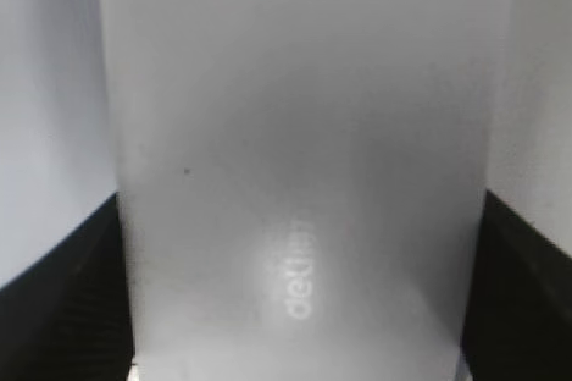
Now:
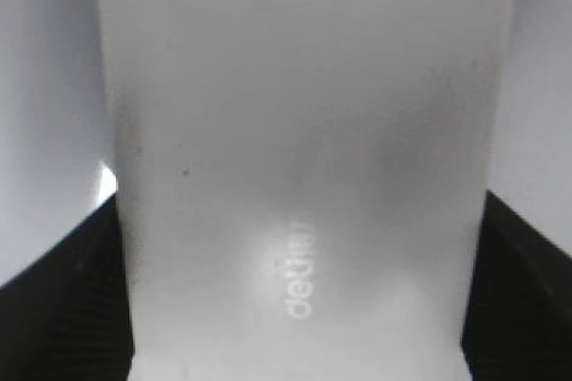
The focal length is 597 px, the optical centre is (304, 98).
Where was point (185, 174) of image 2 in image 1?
moved
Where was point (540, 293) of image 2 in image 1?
on the gripper
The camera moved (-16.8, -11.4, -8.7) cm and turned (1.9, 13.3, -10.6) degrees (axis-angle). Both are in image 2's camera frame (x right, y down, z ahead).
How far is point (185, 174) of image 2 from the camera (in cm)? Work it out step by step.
Match in image 1: it moved, so can't triangulate
Estimated depth ≈ 10.1 cm
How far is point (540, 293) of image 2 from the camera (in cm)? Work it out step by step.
Match in image 1: it moves with the camera, so can't triangulate
Estimated depth ≈ 8.1 cm
